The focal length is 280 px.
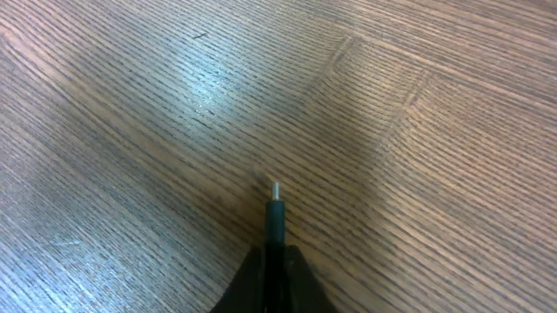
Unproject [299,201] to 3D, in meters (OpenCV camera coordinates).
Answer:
(0.009, 0.017, 0.106)

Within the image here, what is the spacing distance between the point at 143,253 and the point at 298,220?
0.060m

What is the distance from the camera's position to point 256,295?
65mm

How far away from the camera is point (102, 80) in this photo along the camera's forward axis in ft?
0.446

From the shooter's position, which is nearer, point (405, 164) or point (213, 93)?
point (405, 164)

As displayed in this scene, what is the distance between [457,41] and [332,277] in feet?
0.364

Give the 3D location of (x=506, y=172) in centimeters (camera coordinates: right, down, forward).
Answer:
(8.3, 0.6, 10.0)

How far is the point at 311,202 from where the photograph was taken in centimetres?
10.5

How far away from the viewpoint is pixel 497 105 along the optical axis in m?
0.109

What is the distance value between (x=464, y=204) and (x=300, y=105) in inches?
2.79

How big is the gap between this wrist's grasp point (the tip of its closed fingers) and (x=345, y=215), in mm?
30

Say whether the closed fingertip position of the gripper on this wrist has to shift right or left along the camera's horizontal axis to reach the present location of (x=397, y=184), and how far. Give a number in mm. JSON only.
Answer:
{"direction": "right", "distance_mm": 45}

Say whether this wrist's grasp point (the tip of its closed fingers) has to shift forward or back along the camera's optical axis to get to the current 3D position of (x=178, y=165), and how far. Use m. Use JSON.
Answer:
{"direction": "forward", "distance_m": 0.022}

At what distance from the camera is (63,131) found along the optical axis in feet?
0.423

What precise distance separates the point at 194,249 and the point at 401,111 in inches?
3.80

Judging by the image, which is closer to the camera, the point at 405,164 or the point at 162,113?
the point at 405,164

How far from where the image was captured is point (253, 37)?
133mm

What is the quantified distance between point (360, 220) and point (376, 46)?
0.076 m

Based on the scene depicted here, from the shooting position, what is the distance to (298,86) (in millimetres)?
122

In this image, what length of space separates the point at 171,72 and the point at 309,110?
0.068 m

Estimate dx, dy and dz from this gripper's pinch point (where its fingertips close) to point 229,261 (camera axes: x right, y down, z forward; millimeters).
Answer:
(-17, 3, 7)

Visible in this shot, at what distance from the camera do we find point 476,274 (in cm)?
9.1

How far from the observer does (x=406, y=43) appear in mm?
123

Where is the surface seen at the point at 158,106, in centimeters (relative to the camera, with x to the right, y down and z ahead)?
(-5.3, -2.2, 12.7)
